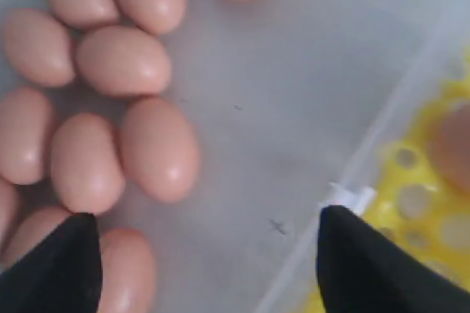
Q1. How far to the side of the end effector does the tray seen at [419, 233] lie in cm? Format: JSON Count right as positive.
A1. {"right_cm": 9.8}

